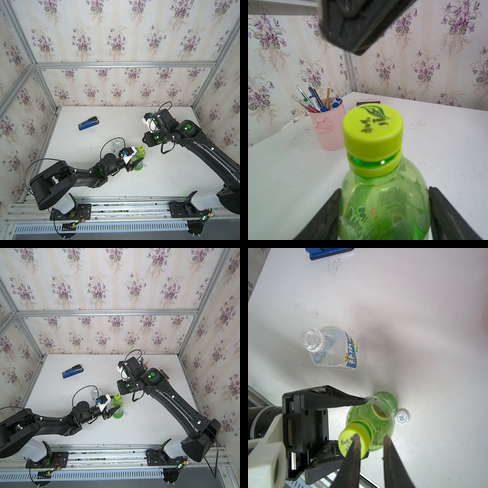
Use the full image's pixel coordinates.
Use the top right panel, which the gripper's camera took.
Question: Determine whether the yellow-green bottle cap at (372, 128) is within 10 cm of the end-effector fingertips.
Answer: yep

Question: Determine whether the pink pen cup at (328, 124) is within 20 cm of the end-effector fingertips.
Answer: nope

